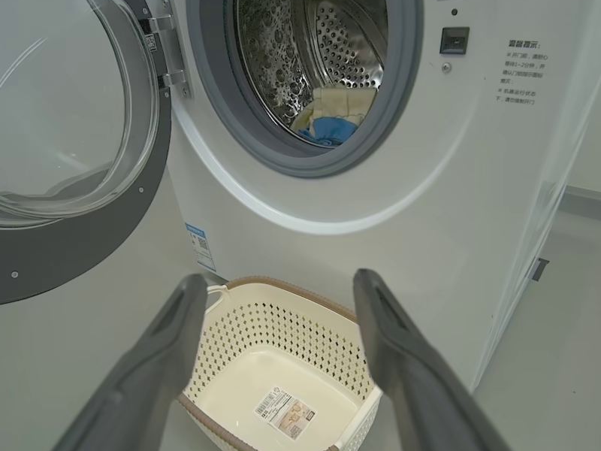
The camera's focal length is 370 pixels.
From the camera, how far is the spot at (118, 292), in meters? 0.784 m.
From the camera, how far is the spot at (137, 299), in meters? 0.758 m.
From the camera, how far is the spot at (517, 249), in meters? 0.350 m.
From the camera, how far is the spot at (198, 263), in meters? 0.804 m.
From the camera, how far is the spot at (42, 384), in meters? 0.588 m.
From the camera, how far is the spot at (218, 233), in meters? 0.681 m.
